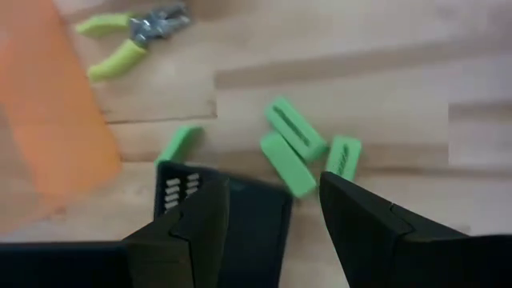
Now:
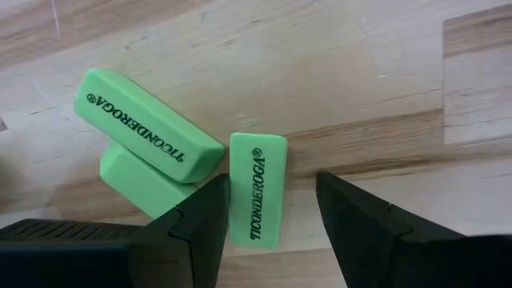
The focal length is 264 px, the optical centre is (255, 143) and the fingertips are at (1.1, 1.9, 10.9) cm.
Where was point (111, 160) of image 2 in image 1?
[271, 141]
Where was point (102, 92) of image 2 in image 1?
[282, 107]
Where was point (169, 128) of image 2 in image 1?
[307, 130]
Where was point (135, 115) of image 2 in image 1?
[293, 120]
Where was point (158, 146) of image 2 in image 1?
[299, 137]
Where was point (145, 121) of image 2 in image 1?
[297, 124]
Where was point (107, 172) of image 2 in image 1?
[265, 147]
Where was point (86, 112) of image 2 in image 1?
[270, 115]
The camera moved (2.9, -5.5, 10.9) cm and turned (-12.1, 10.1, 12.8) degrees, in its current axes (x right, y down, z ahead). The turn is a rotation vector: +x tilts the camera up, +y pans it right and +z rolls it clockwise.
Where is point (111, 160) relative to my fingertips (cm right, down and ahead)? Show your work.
Same point in image 1: (271, 141)
Lens distortion: small
Corrected for the turn = (271, 141) rotated by (12.1, -10.1, -12.8) degrees = (217, 86)
Shift in x = 217 - 111 = 106 px
Pixels from centre = 217 - 255 = -38 px
Depth = (focal length × move right - pixels from centre × move ahead) / shift = (264 × 2.9 - (-38) × 10.9) / 106 = (765.6 - (-414.2)) / 106 = 1179.8 / 106 = 11.1 cm
Right of the camera = (x - centre x) × depth / focal length = (111 - 255) × 11.1 / 264 = -6.1 cm
Down from the camera = (y - centre y) × depth / focal length = (160 - 143) × 11.1 / 264 = 0.7 cm
From the fingertips = (right, down, depth) - fingertips = (-6.1, 0.7, 11.1) - (1.1, 1.9, 10.9) = (-7.2, -1.2, 0.2) cm
Would the fingertips close on that exact spot? no
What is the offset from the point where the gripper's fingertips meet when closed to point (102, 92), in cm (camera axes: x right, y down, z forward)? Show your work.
Same point in image 1: (282, 107)
Lens distortion: small
Corrected for the turn = (282, 107) rotated by (12.1, -10.1, -12.8) degrees = (220, 48)
Shift in x = 220 - 102 = 118 px
Pixels from centre = 220 - 255 = -35 px
Depth = (focal length × move right - pixels from centre × move ahead) / shift = (264 × 2.9 - (-35) × 10.9) / 118 = (765.6 - (-381.5)) / 118 = 1147.1 / 118 = 9.7 cm
Right of the camera = (x - centre x) × depth / focal length = (102 - 255) × 9.7 / 264 = -5.6 cm
Down from the camera = (y - centre y) × depth / focal length = (92 - 143) × 9.7 / 264 = -1.9 cm
From the fingertips = (right, down, depth) - fingertips = (-5.6, -1.9, 9.7) - (1.1, 1.9, 10.9) = (-6.7, -3.8, -1.2) cm
Would the fingertips close on that exact spot? no
